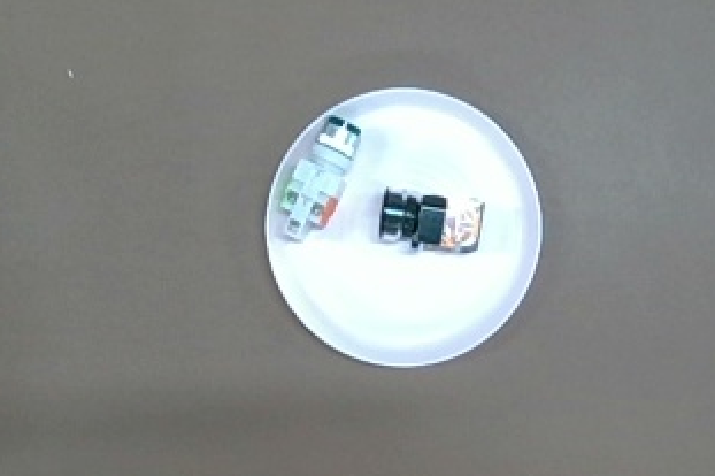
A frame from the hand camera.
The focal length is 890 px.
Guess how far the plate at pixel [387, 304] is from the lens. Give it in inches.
Roughly 24.1in
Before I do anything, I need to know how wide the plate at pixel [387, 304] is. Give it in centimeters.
Roughly 18.5cm
